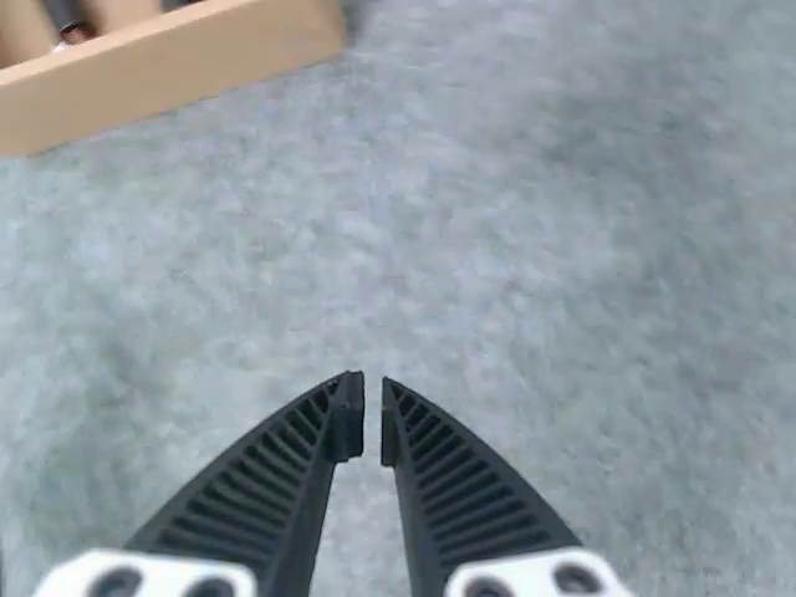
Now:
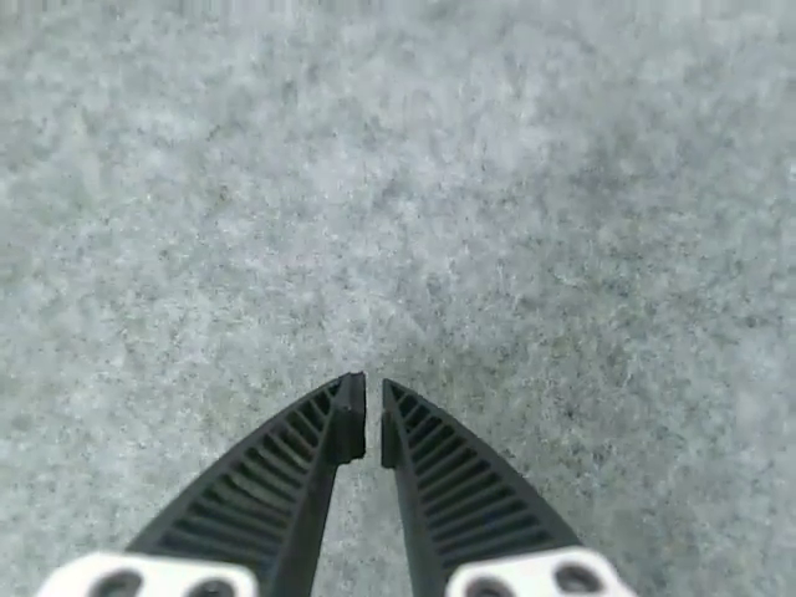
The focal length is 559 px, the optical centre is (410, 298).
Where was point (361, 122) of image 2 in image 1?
[491, 238]
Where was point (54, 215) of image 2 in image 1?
[301, 293]
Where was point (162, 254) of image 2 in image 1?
[369, 322]
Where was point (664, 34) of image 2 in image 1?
[706, 181]
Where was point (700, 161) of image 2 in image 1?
[712, 280]
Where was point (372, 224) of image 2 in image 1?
[496, 310]
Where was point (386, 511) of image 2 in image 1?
hidden
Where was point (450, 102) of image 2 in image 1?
[551, 227]
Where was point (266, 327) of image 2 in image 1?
[433, 371]
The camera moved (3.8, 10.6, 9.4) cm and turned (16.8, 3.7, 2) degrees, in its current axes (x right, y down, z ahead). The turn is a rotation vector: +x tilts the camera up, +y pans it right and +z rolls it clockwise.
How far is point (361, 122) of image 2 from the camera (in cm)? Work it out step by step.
In image 1: (491, 238)
Lens distortion: small
Corrected for the turn = (491, 238) rotated by (-16.8, -3.7, -2) degrees = (456, 401)
Shift in y = 401 - 122 = 279 px
Pixels from centre = 401 - 298 = 103 px
Depth = (focal length * move down - pixels from centre * move ahead) / shift = (559 * 10.6 - 103 * 9.4) / 279 = (5925.4 - 968.2) / 279 = 4957.2 / 279 = 17.8 cm
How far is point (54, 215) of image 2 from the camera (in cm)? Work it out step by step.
In image 1: (301, 293)
Lens distortion: small
Corrected for the turn = (301, 293) rotated by (-16.8, -3.7, -2) degrees = (260, 467)
Shift in y = 467 - 215 = 252 px
Pixels from centre = 467 - 298 = 169 px
Depth = (focal length * move down - pixels from centre * move ahead) / shift = (559 * 10.6 - 169 * 9.4) / 252 = (5925.4 - 1588.6) / 252 = 4336.8 / 252 = 17.2 cm
